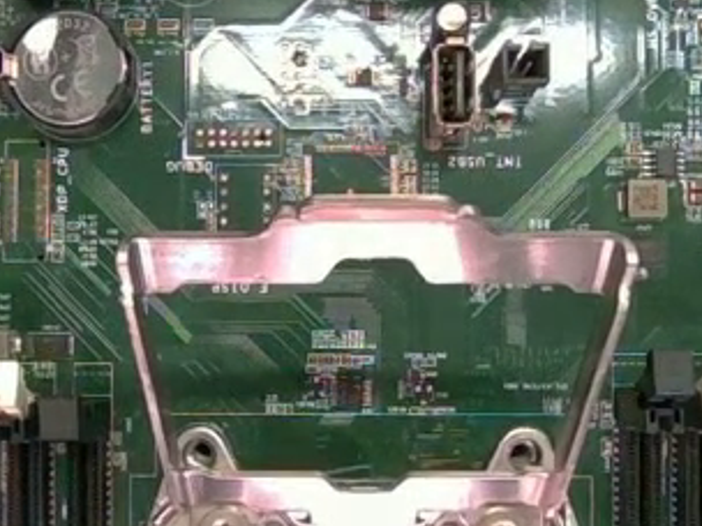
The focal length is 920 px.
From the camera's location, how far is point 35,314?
0.158 meters

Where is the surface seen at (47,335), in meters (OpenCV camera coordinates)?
(-0.053, 0.013, 0.157)

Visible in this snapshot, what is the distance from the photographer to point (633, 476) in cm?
15.5

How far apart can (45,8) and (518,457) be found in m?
0.115

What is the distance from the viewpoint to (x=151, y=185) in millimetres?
160

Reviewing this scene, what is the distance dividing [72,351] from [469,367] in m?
0.069

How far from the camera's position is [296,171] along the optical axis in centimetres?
16.1

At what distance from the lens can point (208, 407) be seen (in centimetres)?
15.7

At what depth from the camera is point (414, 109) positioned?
0.163 m

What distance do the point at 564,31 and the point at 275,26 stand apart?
5.1cm

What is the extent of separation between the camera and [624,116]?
163 mm

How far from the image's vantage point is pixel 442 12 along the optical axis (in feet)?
0.508

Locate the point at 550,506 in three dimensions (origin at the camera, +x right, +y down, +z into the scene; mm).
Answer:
(34, 41, 153)

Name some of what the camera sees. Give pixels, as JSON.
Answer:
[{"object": "cpu cover", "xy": [372, 238]}]

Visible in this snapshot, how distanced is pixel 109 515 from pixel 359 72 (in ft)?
0.291
